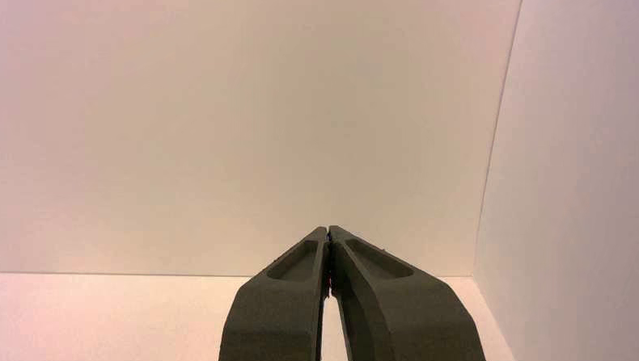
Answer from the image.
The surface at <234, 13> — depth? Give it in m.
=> Depth: 0.455 m.
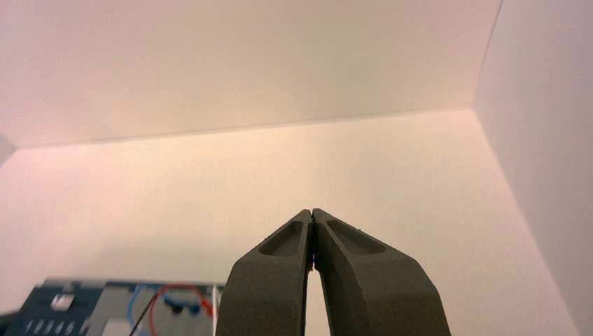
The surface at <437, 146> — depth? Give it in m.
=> Depth: 0.536 m.
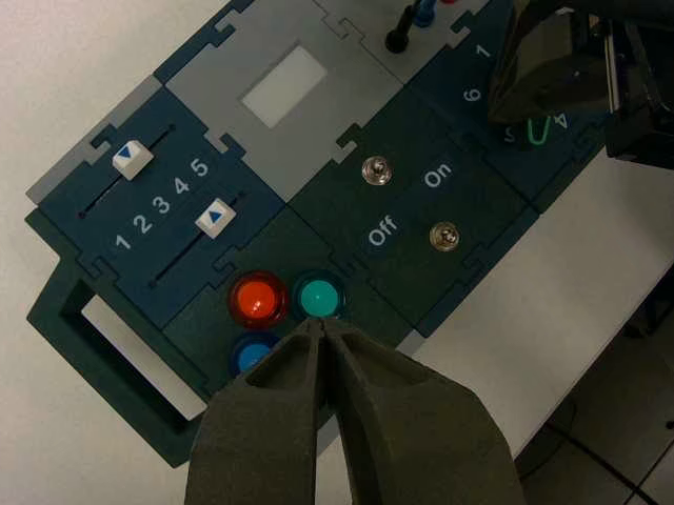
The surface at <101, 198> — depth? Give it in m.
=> Depth: 0.241 m.
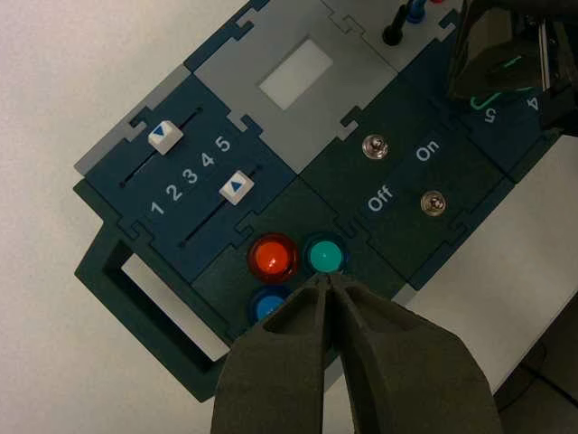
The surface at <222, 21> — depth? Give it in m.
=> Depth: 0.350 m.
